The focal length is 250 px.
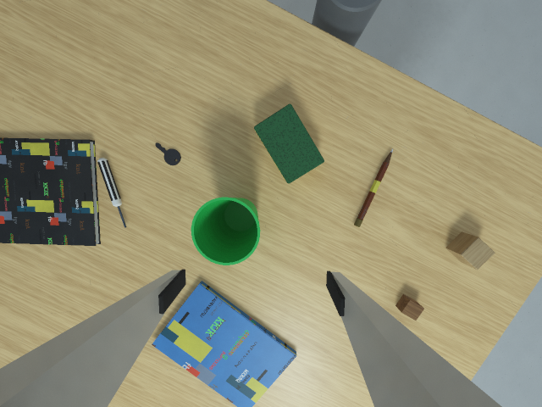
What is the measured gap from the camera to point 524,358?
1181 mm

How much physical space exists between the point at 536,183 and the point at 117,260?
657 mm

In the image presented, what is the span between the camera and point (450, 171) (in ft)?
1.243

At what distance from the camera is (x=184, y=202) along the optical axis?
396 millimetres

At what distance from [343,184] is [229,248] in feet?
0.638

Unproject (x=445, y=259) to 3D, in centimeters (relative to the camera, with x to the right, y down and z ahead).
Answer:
(27.2, 8.6, 39.4)

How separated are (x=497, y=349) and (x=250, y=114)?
1.576 metres

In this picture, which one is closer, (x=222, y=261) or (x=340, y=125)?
(x=222, y=261)

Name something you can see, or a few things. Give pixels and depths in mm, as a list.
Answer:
- screwdriver (111, 185): 383 mm
- block (409, 307): 384 mm
- cup (226, 230): 377 mm
- sponge (289, 143): 342 mm
- key (169, 155): 385 mm
- book (224, 347): 410 mm

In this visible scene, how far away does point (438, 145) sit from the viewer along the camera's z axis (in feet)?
1.230

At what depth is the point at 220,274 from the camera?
16.05 inches

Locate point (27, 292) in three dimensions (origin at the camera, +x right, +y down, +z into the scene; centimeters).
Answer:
(-40.5, 14.8, 42.1)

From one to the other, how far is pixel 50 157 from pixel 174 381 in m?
0.412

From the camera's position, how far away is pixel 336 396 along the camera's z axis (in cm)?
42.7

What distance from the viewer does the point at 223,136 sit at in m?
0.382

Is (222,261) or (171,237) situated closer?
(222,261)

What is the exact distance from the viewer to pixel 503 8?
1.012 m

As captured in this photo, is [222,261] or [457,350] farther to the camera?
[457,350]
